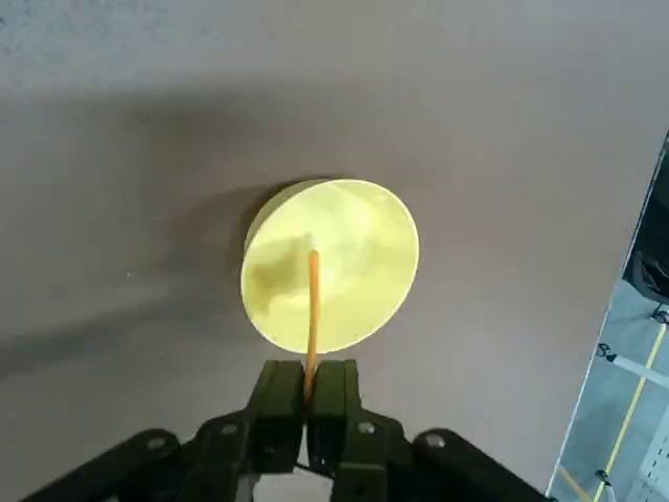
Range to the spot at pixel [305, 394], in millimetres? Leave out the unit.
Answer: 123
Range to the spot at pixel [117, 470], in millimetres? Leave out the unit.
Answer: 84
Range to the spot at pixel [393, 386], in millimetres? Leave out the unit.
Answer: 387
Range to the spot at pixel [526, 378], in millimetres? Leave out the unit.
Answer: 483
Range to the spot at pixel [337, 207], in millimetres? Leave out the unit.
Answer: 275
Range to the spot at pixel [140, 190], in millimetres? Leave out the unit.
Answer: 227
